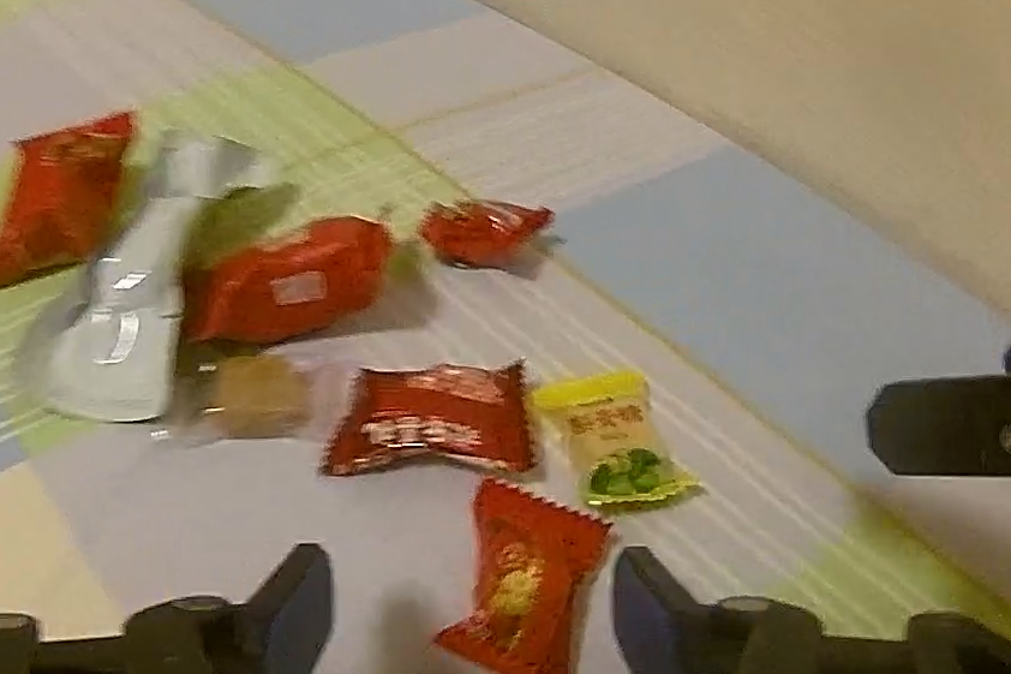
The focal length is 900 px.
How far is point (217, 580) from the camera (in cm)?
20.6
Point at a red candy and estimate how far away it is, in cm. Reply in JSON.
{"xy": [461, 412], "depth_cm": 23.4}
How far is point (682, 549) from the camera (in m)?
0.22
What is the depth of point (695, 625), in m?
0.11
